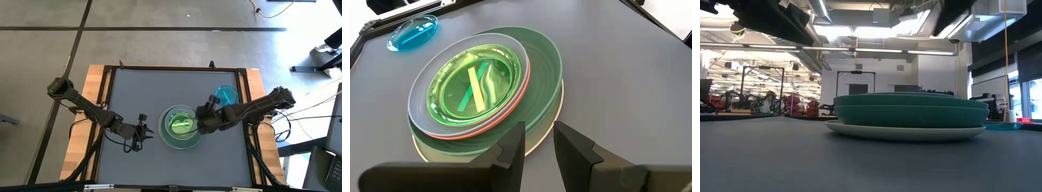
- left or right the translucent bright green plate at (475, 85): Left
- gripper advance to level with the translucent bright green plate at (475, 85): 176 mm
